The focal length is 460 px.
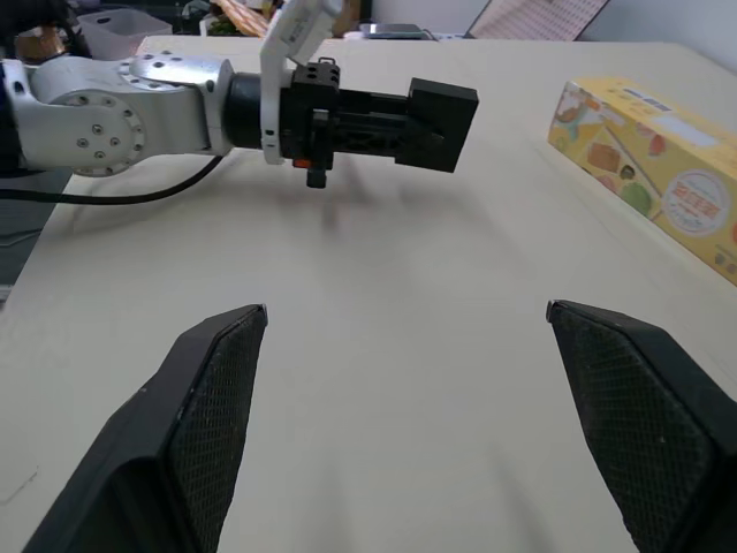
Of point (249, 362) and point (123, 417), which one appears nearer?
point (123, 417)

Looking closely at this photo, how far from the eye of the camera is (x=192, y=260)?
0.919 feet

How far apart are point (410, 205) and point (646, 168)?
0.177 m

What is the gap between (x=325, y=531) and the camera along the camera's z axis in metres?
0.176

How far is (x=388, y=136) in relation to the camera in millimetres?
289

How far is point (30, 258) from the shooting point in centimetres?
26.8

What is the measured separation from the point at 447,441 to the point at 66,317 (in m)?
0.210

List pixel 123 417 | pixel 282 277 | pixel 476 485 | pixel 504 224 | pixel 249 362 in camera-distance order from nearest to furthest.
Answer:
pixel 123 417
pixel 249 362
pixel 476 485
pixel 282 277
pixel 504 224

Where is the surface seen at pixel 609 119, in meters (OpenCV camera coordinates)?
(0.193, -0.123, 0.353)

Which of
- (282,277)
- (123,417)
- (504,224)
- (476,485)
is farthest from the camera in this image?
(504,224)

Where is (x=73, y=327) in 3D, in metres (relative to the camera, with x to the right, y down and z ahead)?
(-0.155, 0.028, 0.240)

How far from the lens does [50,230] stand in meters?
0.287

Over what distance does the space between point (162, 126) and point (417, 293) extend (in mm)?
186

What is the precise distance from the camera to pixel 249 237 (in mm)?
296

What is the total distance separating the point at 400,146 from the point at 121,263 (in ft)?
0.621

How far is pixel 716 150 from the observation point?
0.306 meters

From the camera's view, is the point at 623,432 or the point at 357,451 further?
the point at 357,451

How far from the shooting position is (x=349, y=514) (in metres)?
0.181

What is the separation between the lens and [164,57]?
11.08 inches

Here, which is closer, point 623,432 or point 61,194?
point 623,432

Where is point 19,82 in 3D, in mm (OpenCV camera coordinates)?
(-191, -107, 248)

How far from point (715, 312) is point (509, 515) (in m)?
0.208

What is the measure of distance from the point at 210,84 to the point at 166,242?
0.333ft
